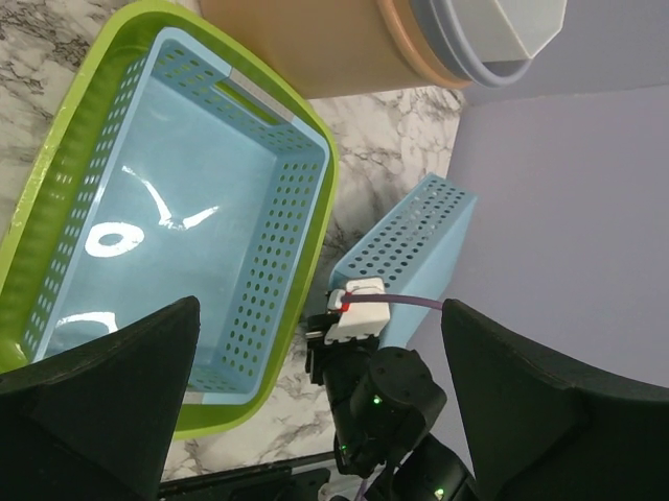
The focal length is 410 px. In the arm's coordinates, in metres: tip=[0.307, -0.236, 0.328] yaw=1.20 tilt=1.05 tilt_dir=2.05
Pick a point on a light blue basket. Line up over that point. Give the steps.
Light blue basket: pixel (199, 195)
Going straight down, the gripper lands at: (70, 243)
Error right in the picture ≈ 0.139 m
Error up in the picture ≈ 0.036 m
Picture right, in the arm's axes = (cos(yaw), sin(yaw)) = (cos(1.20), sin(1.20)) = (0.362, 0.932)
Picture up, in the arm's axes = (-sin(yaw), cos(yaw)) = (-0.932, 0.362)
Move = error right × picture right + error up × picture up = 0.139 × (0.362, 0.932) + 0.036 × (-0.932, 0.362) = (0.017, 0.143) m
Goal = tip + move = (0.307, -0.236) + (0.017, 0.143) = (0.324, -0.093) m
Distance to move = √(0.017² + 0.143²) = 0.144 m
Lined up already (within 0.02 m)? 0.144 ≥ 0.02, so no
